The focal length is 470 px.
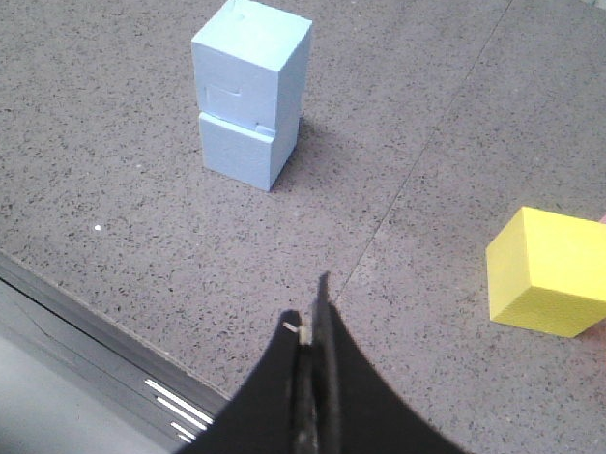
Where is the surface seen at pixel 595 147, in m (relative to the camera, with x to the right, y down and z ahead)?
(0.280, -0.076, 0.459)

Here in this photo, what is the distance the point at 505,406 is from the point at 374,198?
0.176m

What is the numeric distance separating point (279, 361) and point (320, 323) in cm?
1.7

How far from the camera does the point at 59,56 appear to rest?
444 millimetres

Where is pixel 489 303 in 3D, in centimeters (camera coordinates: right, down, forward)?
(13.6, 5.6, 35.2)

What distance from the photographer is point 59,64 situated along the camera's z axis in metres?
0.438

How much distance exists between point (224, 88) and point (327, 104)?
154mm

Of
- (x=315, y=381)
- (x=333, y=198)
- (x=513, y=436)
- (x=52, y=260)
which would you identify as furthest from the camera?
(x=333, y=198)

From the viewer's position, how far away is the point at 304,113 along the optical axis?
44.0 centimetres

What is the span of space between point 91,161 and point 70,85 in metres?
0.094

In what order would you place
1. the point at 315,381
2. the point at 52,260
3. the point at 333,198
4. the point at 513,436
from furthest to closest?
the point at 333,198 → the point at 52,260 → the point at 513,436 → the point at 315,381

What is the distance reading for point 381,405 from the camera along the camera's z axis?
0.074m

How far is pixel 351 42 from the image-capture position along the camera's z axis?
1.658 feet

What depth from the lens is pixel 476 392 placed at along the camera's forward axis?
31.8 cm

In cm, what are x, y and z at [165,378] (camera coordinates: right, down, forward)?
(-10.2, 11.3, 36.0)

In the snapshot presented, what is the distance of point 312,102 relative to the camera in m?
0.449

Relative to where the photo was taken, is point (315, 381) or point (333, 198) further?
point (333, 198)

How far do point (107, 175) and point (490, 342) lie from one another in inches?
12.32

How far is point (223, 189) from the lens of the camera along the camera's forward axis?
383mm

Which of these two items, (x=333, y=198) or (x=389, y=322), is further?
(x=333, y=198)

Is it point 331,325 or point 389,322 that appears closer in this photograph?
point 331,325

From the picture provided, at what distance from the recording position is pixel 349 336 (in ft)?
0.323

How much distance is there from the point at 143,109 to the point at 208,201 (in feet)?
0.378
